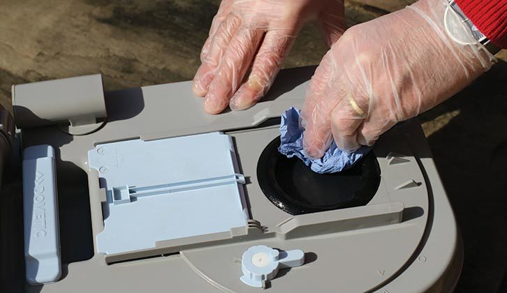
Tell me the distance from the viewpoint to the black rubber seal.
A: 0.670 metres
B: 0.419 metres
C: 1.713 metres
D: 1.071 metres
D
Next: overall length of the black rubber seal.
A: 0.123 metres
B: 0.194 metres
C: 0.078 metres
A
